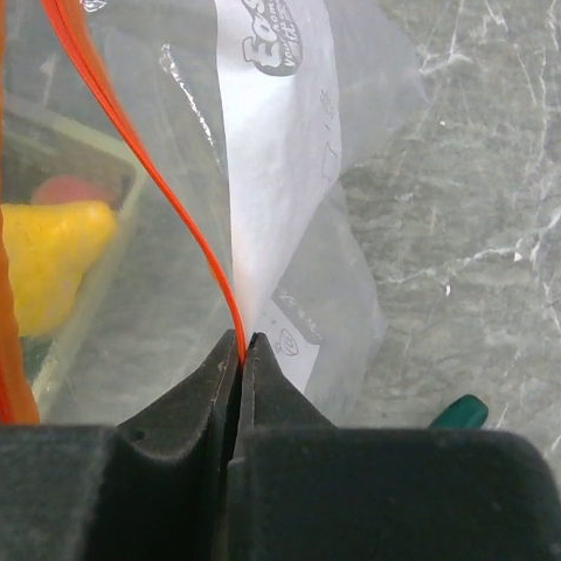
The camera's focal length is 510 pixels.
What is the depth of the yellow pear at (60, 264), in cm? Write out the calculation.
Real span: about 6.2 cm
Edges: (58, 204), (62, 322)
Span in the image = sqrt((62 - 58)^2 + (322 - 204)^2) = 118 px
Distance = focal length * real span / span in the image = 510 * 6.2 / 118 = 26.8 cm
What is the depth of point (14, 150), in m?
0.345
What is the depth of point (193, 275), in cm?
37.9
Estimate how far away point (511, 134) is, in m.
0.460
